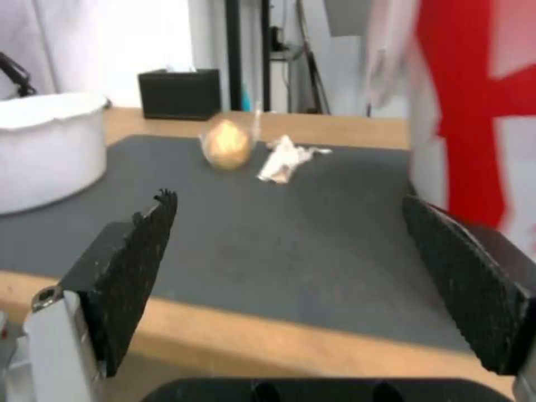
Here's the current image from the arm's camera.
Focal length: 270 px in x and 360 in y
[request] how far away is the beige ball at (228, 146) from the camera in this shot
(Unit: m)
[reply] approximately 0.471m
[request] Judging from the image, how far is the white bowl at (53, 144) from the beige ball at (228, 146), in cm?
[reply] approximately 24.6cm
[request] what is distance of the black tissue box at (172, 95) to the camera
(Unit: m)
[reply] approximately 0.764m
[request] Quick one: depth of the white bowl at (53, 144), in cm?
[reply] approximately 36.7cm
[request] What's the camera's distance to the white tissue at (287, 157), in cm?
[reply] approximately 47.6cm
